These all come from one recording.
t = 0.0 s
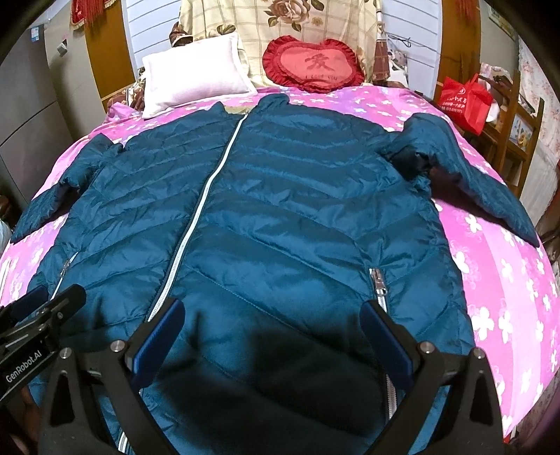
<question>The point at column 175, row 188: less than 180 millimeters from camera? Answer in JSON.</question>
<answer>{"value": false}</answer>
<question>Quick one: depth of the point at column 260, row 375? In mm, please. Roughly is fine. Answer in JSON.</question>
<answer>{"value_mm": 112}</answer>
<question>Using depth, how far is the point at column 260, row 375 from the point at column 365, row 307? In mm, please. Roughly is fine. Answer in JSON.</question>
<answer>{"value_mm": 74}</answer>
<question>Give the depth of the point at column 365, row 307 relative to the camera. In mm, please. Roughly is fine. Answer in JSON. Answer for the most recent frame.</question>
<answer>{"value_mm": 103}</answer>
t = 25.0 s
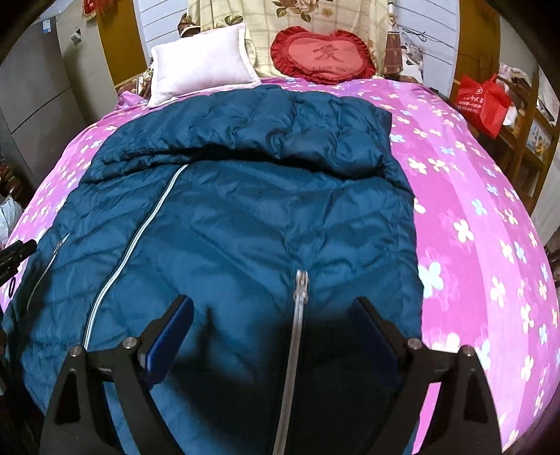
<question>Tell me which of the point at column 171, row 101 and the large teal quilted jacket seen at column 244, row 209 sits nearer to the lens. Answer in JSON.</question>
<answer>{"value": "large teal quilted jacket seen at column 244, row 209"}</answer>
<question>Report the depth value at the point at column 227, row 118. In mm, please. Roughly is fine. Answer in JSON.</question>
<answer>{"value_mm": 241}</answer>
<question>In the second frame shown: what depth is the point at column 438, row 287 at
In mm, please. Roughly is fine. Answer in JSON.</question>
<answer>{"value_mm": 157}</answer>
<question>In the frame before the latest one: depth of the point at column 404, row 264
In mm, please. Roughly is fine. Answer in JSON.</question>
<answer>{"value_mm": 156}</answer>
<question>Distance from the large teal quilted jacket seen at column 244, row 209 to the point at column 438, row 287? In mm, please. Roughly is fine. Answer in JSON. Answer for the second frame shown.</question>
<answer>{"value_mm": 204}</answer>
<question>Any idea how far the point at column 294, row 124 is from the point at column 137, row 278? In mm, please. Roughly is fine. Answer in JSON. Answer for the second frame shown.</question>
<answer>{"value_mm": 246}</answer>
